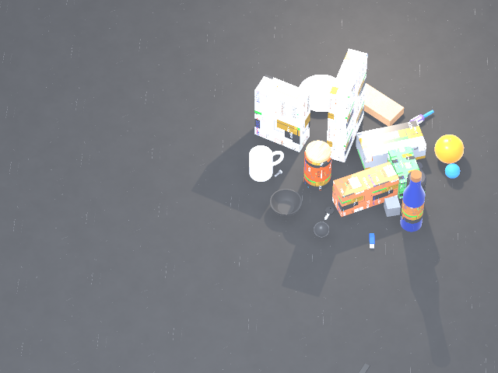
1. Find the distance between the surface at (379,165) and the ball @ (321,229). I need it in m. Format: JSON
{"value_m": 0.25}
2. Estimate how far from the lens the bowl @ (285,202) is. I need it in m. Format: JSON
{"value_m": 5.49}
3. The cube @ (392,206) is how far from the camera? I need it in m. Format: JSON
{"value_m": 5.44}
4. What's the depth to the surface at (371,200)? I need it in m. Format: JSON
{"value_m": 5.46}
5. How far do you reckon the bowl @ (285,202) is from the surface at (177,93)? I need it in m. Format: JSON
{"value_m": 0.50}
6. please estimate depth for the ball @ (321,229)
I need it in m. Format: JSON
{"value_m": 5.39}
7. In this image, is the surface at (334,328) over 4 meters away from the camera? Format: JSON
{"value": true}
